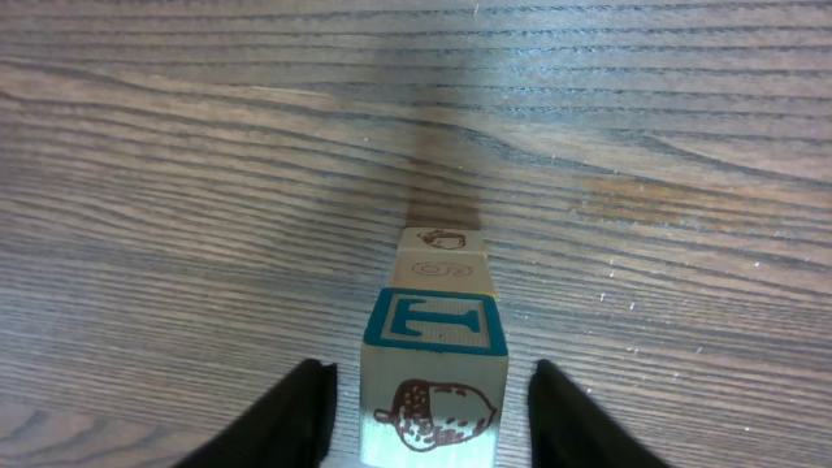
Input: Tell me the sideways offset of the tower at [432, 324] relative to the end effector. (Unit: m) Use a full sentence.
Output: For the fingers to line up with the tower at [432, 324], the hand should shift 0.004 m to the right.
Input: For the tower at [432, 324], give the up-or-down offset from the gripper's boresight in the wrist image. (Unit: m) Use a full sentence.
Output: In the wrist camera image, the vertical offset of the tower at [432, 324] from the gripper's pointing line is 0.012 m up.
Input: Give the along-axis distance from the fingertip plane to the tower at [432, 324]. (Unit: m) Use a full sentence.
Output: The remaining forward travel before the fingers are even with the tower at [432, 324] is 0.006 m.
